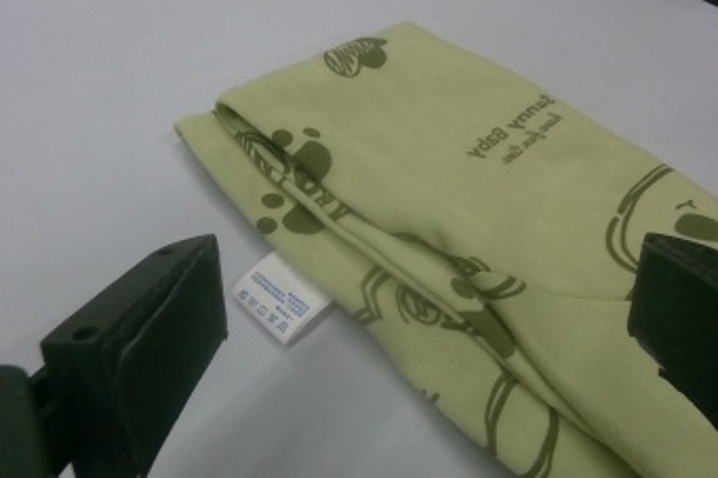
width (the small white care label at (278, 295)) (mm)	17
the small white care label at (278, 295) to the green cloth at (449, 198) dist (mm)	63
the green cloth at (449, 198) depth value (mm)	152
